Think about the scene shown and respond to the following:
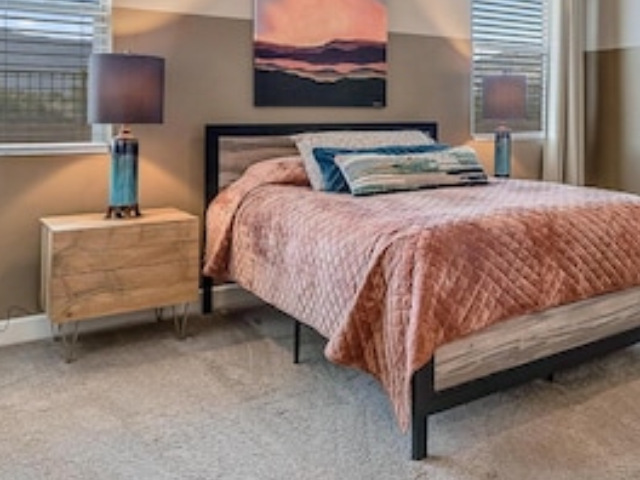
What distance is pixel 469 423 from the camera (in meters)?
2.52

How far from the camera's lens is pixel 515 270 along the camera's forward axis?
2.40 m

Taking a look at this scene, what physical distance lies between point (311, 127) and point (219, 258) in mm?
1030

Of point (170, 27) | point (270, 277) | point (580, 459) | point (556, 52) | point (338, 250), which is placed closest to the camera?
point (580, 459)

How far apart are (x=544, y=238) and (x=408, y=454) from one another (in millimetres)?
883

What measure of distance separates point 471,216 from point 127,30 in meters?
2.30

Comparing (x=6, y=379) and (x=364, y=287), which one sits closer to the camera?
(x=364, y=287)

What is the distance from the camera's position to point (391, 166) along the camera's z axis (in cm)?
353

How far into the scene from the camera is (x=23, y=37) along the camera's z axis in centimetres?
369

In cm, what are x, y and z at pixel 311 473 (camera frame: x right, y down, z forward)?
(0, 71, 231)

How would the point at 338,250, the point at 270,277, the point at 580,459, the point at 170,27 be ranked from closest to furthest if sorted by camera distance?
the point at 580,459, the point at 338,250, the point at 270,277, the point at 170,27

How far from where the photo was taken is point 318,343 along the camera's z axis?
3.57 metres

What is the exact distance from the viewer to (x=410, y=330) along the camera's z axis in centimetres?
222

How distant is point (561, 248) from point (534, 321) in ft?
0.96

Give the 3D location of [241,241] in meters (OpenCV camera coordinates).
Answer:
(-0.36, -0.01, 3.67)

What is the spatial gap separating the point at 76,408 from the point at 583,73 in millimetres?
4226

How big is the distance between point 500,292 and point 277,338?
5.18 feet

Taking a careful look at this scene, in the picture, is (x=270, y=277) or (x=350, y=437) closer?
(x=350, y=437)

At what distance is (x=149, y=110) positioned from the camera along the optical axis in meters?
3.49

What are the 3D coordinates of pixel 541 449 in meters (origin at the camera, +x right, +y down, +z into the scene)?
(0.74, 0.69, 2.26)

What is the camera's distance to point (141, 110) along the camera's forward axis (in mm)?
3467

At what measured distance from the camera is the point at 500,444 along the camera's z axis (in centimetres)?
233

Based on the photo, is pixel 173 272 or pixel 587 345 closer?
pixel 587 345
